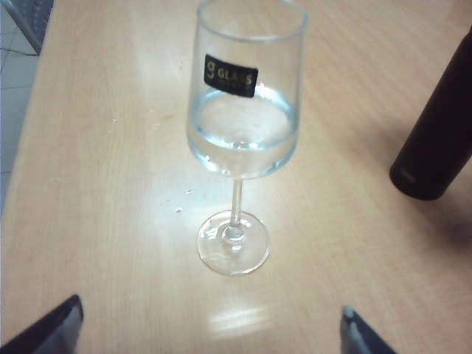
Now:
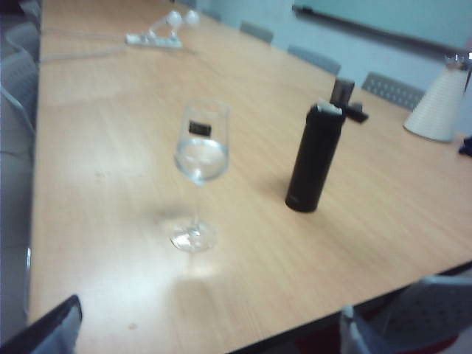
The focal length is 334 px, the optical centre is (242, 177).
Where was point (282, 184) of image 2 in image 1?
[387, 139]
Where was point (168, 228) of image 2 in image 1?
[195, 223]
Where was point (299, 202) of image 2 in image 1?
[417, 183]
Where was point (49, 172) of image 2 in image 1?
[44, 112]
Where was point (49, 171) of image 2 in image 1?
[45, 110]
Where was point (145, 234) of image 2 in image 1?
[159, 232]
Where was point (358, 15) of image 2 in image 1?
out of view
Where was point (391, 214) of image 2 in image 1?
out of view
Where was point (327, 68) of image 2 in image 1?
out of view
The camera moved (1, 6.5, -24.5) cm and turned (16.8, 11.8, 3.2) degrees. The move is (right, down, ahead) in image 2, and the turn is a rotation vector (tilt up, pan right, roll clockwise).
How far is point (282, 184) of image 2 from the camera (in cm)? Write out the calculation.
Match in image 1: (387, 139)
Lens distortion: small
Corrected for the turn = (387, 139) rotated by (-16.8, -11.8, -3.2) degrees = (312, 232)
Parallax in y = 232 - 184 = 48 px
Pixels from centre = 232 - 177 = 55 px
Depth = (focal length × move down - pixels from centre × move ahead) / parallax = (334 × 6.5 - 55 × (-24.5)) / 48 = (2171 - (-1347.5)) / 48 = 3518.5 / 48 = 73.3 cm
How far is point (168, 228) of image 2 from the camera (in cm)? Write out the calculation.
Match in image 1: (195, 223)
Lens distortion: small
Corrected for the turn = (195, 223) rotated by (-16.8, -11.8, -3.2) degrees = (119, 342)
Parallax in y = 342 - 228 = 114 px
Pixels from centre = 342 - 177 = 165 px
Depth = (focal length × move down - pixels from centre × move ahead) / parallax = (334 × 6.5 - 165 × (-24.5)) / 114 = (2171 - (-4042.5)) / 114 = 6213.5 / 114 = 54.5 cm
